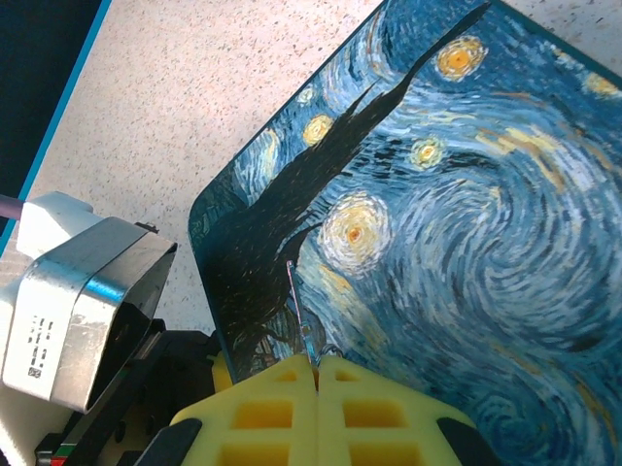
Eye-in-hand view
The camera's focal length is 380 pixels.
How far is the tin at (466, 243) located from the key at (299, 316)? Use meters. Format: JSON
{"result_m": 0.050}

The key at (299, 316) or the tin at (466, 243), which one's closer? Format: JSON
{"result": "tin"}

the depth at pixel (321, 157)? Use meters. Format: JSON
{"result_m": 0.122}

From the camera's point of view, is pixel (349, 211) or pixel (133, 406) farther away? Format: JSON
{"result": "pixel (133, 406)"}

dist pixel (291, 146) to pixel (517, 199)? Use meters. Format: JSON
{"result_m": 0.074}

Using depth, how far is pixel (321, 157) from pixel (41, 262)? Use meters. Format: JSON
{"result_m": 0.083}

